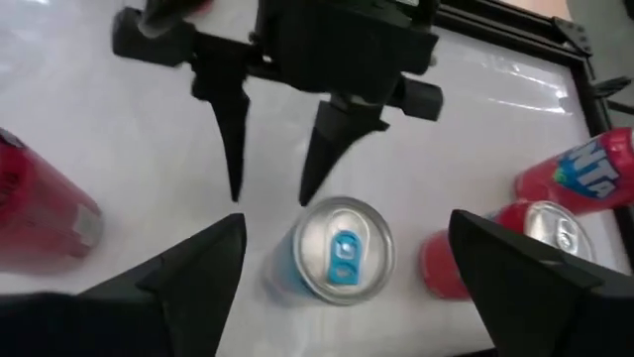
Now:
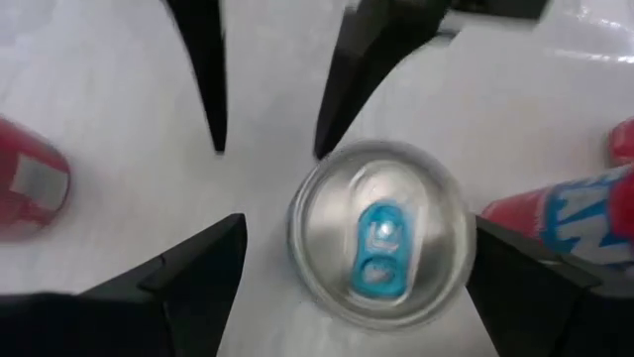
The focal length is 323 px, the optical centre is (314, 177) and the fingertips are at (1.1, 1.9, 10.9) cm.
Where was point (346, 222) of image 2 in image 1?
[324, 243]
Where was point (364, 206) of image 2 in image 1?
[333, 234]
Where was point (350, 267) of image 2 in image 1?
[327, 269]
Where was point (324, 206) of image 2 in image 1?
[312, 233]
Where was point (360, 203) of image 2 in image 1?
[331, 232]
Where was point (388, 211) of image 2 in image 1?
[347, 237]
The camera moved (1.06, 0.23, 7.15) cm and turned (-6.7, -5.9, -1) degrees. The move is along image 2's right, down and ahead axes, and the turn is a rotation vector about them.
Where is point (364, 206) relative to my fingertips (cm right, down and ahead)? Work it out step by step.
In image 1: (333, 234)
Lens distortion: small
Without the rotation = (333, 234) rotated by (6.7, 5.9, 1) degrees = (366, 197)
Shift in y = 197 - 206 = -9 px, too small to triangulate
Estimated depth: about 9.5 cm
Right of the camera = (x - centre x) * depth / focal length = (364 - 314) * 9.5 / 323 = 1.5 cm
Down from the camera = (y - centre y) * depth / focal length = (206 - 177) * 9.5 / 323 = 0.9 cm
From the fingertips = (right, down, depth) - fingertips = (1.5, 0.9, 9.5) - (1.1, 1.9, 10.9) = (0.4, -1.0, -1.4) cm
Would the fingertips close on that exact spot? maybe
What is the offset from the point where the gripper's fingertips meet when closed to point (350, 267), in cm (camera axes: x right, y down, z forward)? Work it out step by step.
In image 1: (327, 269)
Lens distortion: small
Without the rotation = (327, 269) rotated by (6.7, 5.9, 1) degrees = (359, 230)
Shift in y = 230 - 267 = -37 px
Pixels from centre = 230 - 177 = 53 px
Depth = (focal length * move down - pixels from centre * move ahead) / shift = (323 * 0.23 - 53 * 7.15) / (-37) = (74.29 - 378.95) / (-37) = -304.66 / (-37) = 8.2 cm
Right of the camera = (x - centre x) * depth / focal length = (350 - 314) * 8.2 / 323 = 0.9 cm
Down from the camera = (y - centre y) * depth / focal length = (267 - 177) * 8.2 / 323 = 2.3 cm
From the fingertips = (right, down, depth) - fingertips = (0.9, 2.3, 8.2) - (1.1, 1.9, 10.9) = (-0.2, 0.4, -2.7) cm
Would the fingertips close on that exact spot? maybe
